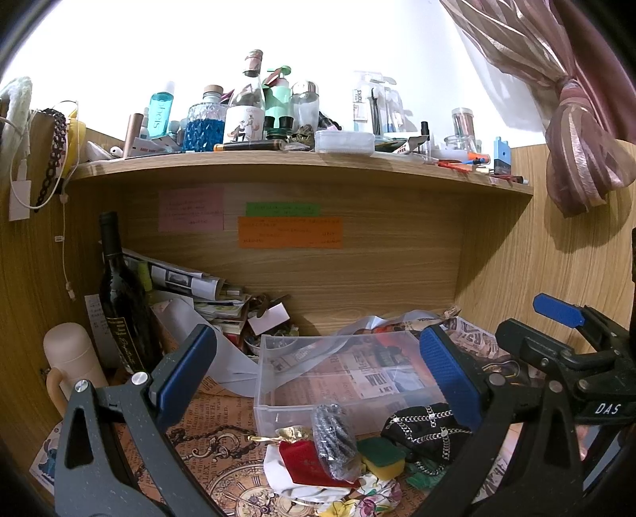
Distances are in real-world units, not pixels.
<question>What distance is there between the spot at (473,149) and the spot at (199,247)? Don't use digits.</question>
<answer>fifty-seven centimetres</answer>
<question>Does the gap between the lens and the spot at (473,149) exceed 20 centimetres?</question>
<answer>yes</answer>
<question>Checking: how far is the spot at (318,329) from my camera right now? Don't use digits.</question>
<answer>fifty-two centimetres</answer>
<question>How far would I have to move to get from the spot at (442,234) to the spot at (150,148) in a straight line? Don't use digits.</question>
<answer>fifty-nine centimetres</answer>
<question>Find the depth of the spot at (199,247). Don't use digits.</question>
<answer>forty-five centimetres</answer>
